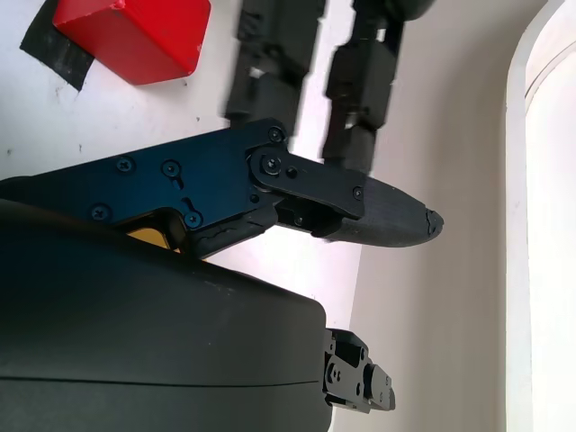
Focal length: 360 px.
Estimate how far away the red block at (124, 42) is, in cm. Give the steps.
True size: about 6.1 cm
Opposite edges: (75, 42), (202, 42)
Size in the image = 202 - 75 = 127 px
Depth = focal length * true size / size in the image = 360 * 6.1 / 127 = 17.3 cm
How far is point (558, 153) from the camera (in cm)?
89.8
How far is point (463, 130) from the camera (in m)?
0.947
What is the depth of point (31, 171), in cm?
15.9
